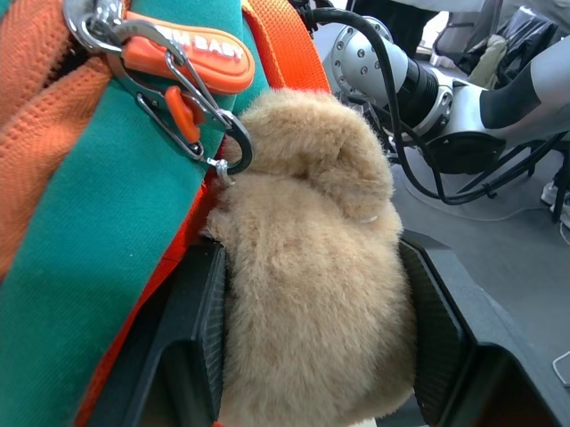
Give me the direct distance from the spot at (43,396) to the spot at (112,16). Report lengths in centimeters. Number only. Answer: 7.0
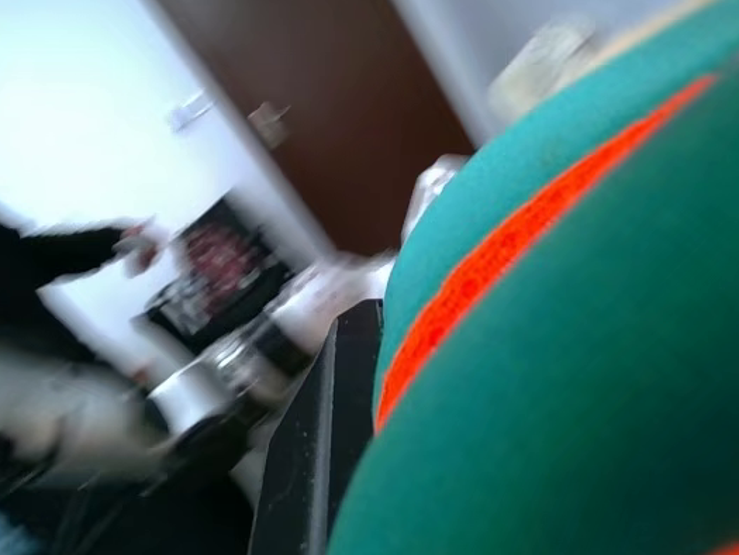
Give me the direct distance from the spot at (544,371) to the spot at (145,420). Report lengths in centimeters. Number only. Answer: 42.1
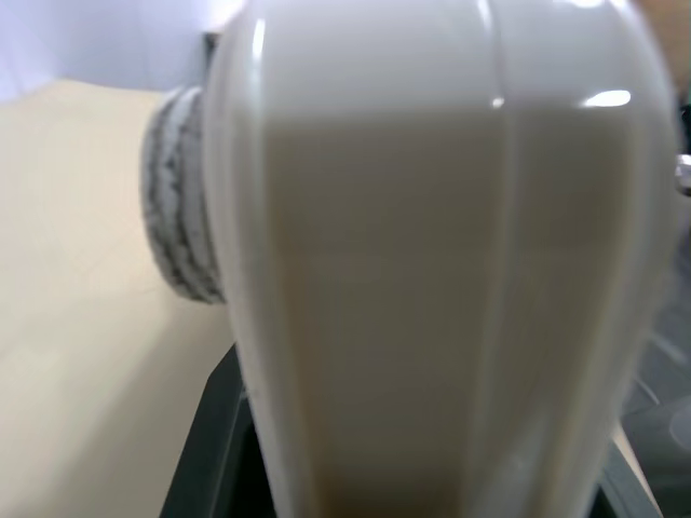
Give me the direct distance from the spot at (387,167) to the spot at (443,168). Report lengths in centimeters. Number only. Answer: 0.7
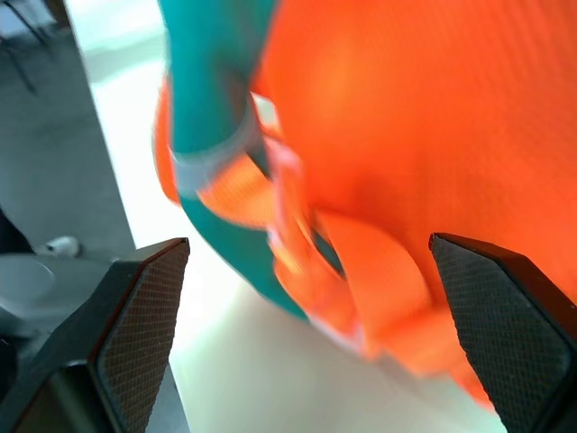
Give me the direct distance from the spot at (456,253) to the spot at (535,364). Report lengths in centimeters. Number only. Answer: 3.2
